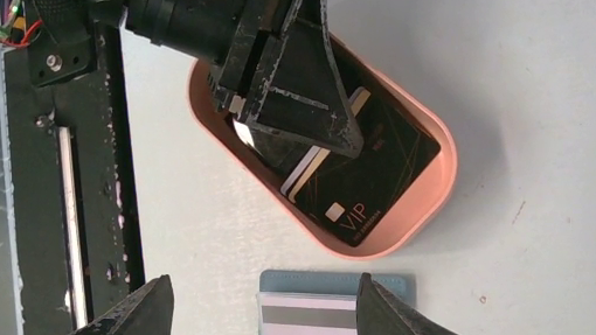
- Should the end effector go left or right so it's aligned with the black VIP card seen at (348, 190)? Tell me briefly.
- It's right for the black VIP card seen at (348, 190).
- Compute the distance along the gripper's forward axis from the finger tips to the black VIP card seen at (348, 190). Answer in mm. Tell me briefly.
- It's 151 mm.
